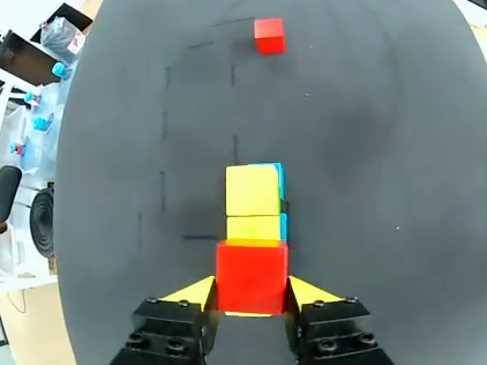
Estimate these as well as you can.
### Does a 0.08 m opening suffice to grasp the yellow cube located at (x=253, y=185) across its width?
Yes.

